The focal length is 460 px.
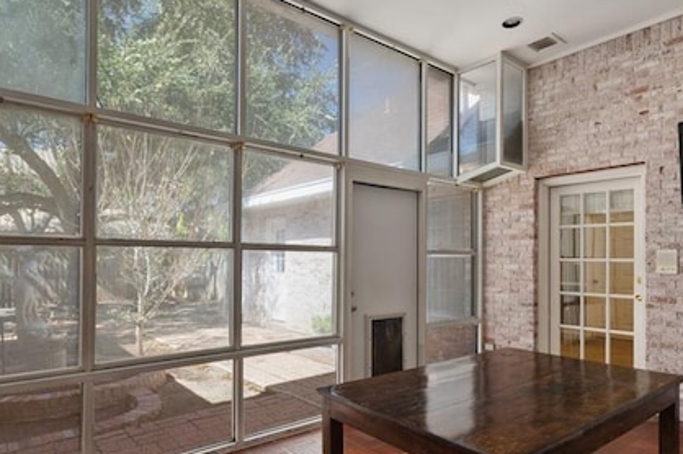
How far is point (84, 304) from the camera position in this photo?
2686 mm

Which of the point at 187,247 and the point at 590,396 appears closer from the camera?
the point at 590,396

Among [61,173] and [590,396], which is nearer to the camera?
[590,396]

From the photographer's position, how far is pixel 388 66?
4.40m

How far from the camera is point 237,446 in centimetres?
316

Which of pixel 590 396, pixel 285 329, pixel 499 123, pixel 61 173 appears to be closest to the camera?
pixel 590 396

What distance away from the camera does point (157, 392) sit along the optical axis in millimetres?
2966

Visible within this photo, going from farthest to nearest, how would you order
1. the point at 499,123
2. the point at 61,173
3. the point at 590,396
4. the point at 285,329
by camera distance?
the point at 499,123, the point at 285,329, the point at 61,173, the point at 590,396

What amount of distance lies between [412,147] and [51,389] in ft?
11.4

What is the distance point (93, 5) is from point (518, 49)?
3540 millimetres

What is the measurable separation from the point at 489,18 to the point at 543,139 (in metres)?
1.34

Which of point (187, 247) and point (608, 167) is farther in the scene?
point (608, 167)

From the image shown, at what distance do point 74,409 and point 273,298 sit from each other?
4.58 feet

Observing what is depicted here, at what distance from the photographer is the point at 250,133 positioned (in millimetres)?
3428

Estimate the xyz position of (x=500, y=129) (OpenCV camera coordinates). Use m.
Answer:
(1.56, -0.94, 4.45)

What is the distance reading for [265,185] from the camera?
348 cm

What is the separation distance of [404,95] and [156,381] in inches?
130

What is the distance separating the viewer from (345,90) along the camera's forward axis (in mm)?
3966

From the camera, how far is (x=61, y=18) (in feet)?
9.13

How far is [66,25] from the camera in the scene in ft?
9.17

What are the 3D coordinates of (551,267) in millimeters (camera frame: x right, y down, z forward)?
(2172, 418, 4574)

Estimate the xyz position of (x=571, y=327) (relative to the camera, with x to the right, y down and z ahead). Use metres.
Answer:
(2.31, 1.01, 4.40)

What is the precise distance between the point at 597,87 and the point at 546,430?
12.2 feet
